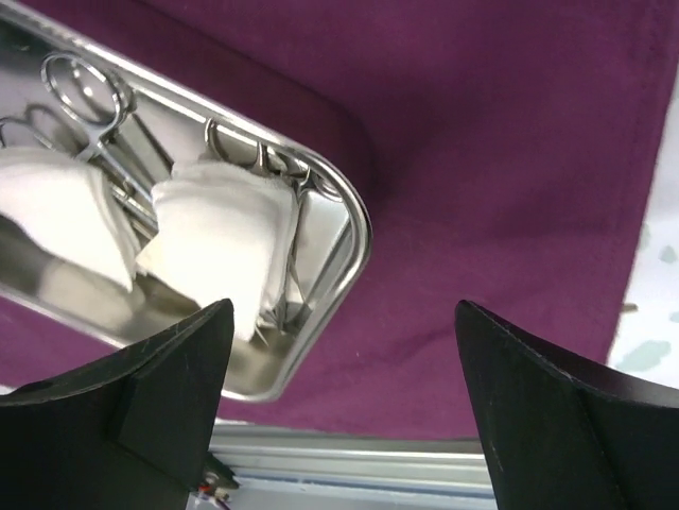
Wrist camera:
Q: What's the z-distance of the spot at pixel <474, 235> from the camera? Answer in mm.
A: 166 mm
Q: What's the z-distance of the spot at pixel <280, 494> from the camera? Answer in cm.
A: 45.0 cm
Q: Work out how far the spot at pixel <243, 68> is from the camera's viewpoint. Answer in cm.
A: 13.9 cm
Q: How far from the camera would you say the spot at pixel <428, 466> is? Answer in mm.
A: 319 mm
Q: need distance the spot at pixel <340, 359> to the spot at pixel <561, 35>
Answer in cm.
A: 19.2 cm
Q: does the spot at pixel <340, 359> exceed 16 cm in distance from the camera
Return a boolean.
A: true
